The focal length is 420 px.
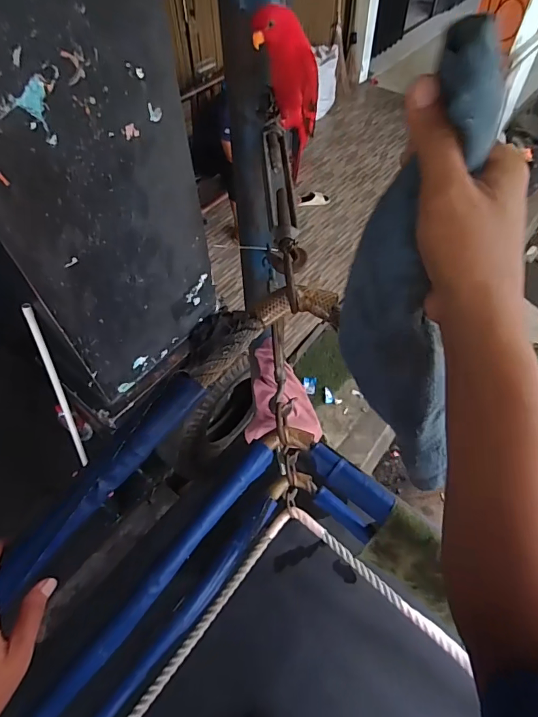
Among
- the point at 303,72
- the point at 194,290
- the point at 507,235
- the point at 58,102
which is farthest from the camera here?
the point at 194,290

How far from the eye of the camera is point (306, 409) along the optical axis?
3.663 feet

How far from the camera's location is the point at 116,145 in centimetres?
105.8

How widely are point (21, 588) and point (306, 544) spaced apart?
116.8 centimetres

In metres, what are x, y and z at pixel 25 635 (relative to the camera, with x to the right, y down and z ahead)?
(-0.195, 0.221, 0.335)

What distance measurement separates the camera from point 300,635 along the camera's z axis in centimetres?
127.5

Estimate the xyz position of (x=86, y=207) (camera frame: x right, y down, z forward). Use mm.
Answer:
(-472, -391, 1084)

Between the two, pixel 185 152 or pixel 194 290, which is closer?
pixel 185 152

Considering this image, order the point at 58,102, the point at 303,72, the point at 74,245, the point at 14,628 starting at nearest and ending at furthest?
1. the point at 14,628
2. the point at 303,72
3. the point at 58,102
4. the point at 74,245

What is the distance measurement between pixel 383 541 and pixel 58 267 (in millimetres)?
1015

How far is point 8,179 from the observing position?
897 mm

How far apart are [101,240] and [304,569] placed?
3.886 feet

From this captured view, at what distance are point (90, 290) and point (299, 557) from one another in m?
1.065

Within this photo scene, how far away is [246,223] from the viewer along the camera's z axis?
2.957 ft

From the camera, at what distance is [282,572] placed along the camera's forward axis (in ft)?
4.406

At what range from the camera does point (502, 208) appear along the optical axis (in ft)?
0.716

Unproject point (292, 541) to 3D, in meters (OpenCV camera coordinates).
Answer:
(0.076, 0.602, 1.377)

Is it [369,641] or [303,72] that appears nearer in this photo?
[303,72]

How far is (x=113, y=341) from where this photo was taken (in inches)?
56.18

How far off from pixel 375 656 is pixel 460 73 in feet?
4.887

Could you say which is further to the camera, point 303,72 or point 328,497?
point 328,497

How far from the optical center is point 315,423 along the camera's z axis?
1118 millimetres

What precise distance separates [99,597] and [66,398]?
2.517 feet
